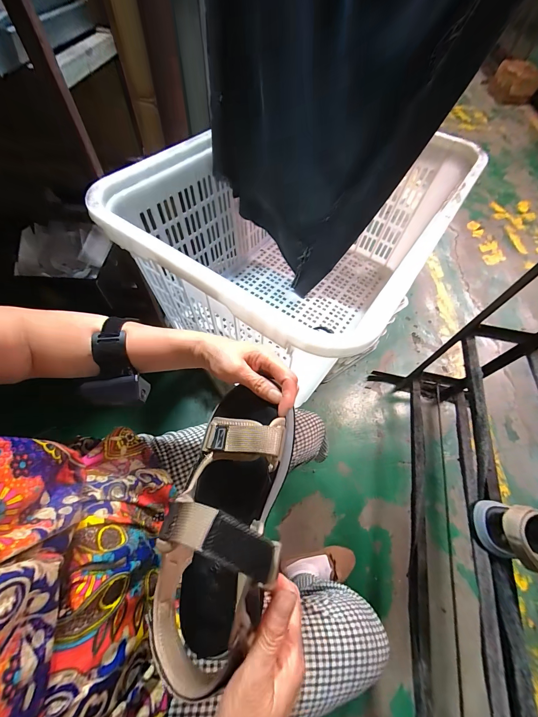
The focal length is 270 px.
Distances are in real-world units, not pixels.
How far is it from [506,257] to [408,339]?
34.86 inches

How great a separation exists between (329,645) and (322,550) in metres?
0.492

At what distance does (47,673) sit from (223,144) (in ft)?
2.778

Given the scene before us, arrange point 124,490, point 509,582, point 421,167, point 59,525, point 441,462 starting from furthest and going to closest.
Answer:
1. point 441,462
2. point 421,167
3. point 509,582
4. point 124,490
5. point 59,525

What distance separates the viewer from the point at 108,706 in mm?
250

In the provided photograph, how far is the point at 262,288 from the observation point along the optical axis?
0.944 meters

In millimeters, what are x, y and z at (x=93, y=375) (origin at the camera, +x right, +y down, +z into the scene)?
(-210, 20, 326)

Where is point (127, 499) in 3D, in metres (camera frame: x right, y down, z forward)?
(-0.175, 0.175, 0.336)

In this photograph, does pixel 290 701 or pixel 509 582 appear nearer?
pixel 290 701

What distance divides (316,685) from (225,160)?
3.094 ft

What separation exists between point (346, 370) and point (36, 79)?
106.8 cm

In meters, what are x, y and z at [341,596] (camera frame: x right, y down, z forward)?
(0.113, 0.374, 0.427)

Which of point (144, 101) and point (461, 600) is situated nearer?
point (144, 101)

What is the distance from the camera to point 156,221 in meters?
0.626

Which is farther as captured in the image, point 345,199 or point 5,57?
point 345,199

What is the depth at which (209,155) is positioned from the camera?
638 mm

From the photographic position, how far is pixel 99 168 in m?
0.548

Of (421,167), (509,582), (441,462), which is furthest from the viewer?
(441,462)

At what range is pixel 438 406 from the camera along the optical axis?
106.8cm

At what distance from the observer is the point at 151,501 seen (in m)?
0.362

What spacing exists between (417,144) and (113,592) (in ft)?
2.619

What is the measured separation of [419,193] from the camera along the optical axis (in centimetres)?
82.0

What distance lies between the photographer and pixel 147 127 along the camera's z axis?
70.5 centimetres
